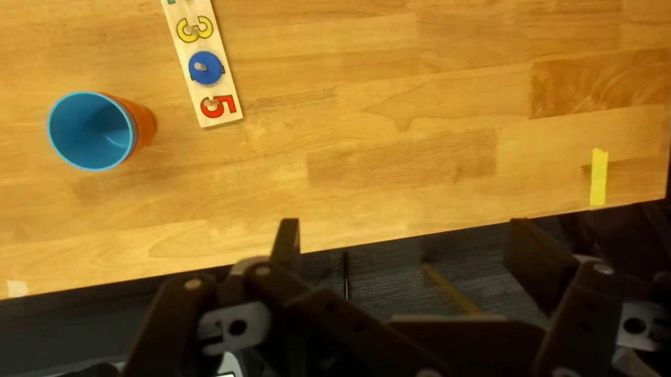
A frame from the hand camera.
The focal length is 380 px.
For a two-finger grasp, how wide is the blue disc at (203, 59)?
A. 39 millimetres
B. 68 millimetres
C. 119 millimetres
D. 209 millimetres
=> A
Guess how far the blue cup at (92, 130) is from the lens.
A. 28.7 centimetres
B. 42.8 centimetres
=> B
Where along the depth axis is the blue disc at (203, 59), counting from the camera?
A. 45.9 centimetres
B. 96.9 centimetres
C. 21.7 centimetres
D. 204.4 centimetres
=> A
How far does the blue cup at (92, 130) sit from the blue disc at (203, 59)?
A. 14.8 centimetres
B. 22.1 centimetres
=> A
